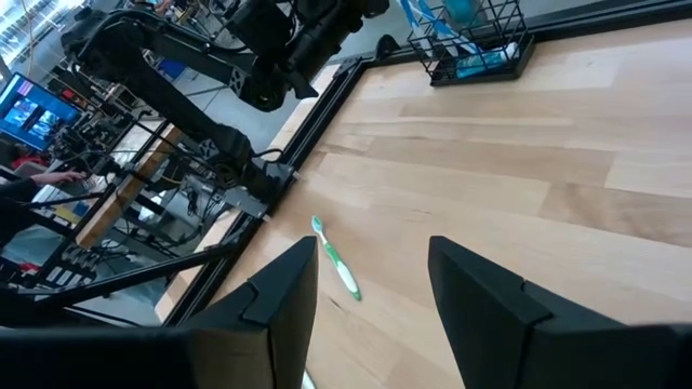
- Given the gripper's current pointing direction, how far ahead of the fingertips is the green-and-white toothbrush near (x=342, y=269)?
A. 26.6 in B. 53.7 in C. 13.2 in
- C
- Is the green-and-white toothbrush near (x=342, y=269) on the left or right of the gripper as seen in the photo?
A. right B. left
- B
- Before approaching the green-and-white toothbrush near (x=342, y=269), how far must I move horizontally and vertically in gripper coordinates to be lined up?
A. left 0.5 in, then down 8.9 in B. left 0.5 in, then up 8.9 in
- A
